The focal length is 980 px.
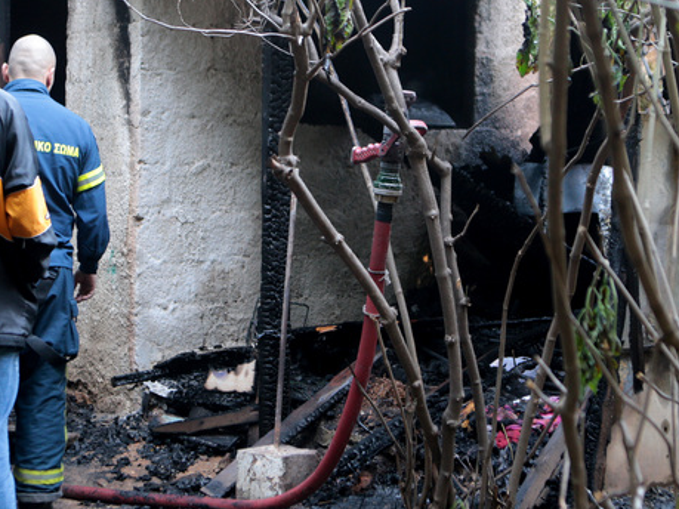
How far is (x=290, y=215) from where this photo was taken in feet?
14.3

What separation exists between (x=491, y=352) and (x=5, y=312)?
3199 mm

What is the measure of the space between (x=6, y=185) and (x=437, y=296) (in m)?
4.03

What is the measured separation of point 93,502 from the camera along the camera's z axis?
14.5 feet

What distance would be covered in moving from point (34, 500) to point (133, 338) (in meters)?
1.40

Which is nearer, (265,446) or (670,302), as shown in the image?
(670,302)

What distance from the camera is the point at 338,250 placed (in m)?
3.11

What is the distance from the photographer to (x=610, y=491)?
4.09m

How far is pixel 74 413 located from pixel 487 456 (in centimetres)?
300

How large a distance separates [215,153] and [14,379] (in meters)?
2.67

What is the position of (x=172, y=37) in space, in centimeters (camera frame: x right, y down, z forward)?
(-94, -122, 544)

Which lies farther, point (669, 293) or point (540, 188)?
point (540, 188)

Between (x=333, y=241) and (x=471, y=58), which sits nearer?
(x=333, y=241)

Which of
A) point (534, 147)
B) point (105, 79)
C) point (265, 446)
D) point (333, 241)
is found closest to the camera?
point (333, 241)

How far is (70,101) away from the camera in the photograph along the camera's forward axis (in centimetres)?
564

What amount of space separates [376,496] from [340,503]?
0.15 m

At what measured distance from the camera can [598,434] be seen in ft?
12.9

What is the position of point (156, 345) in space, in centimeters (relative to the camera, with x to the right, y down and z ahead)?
(-104, 51, 554)

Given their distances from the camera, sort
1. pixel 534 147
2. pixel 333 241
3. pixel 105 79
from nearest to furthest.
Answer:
pixel 333 241 < pixel 105 79 < pixel 534 147

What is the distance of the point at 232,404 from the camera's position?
5573 mm

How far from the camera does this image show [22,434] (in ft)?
13.8

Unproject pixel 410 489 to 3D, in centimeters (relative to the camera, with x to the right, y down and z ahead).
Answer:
(25, 83, 350)

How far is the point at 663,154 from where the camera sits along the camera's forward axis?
13.3 ft
